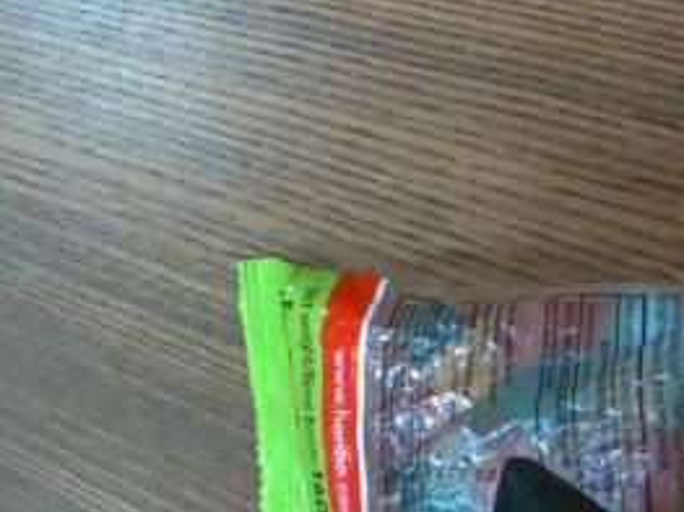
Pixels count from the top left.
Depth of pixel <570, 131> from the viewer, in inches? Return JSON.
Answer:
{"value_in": 6.5}
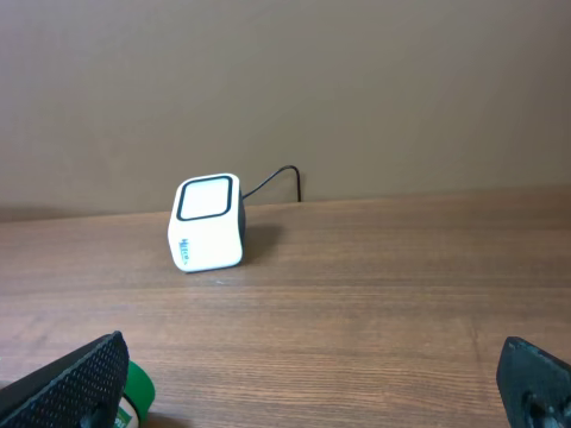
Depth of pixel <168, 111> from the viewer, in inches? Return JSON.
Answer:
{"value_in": 24.5}
